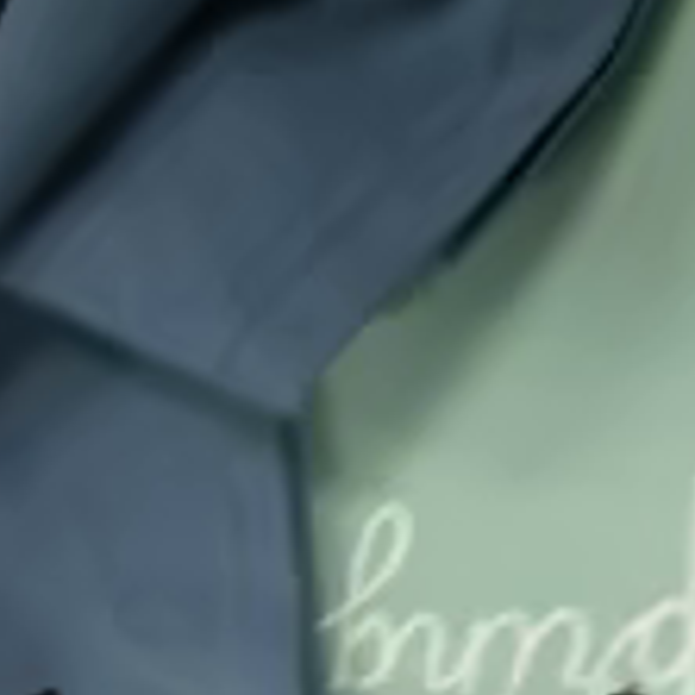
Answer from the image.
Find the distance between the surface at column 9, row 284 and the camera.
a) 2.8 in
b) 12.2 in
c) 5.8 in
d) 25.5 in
b
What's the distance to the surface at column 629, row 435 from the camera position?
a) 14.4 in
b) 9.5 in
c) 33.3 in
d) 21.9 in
b
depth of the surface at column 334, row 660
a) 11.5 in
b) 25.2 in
a
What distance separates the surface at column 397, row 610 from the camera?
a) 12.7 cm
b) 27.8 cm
b
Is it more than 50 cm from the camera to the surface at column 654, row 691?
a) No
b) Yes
a
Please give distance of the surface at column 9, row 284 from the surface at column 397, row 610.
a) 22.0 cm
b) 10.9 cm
b
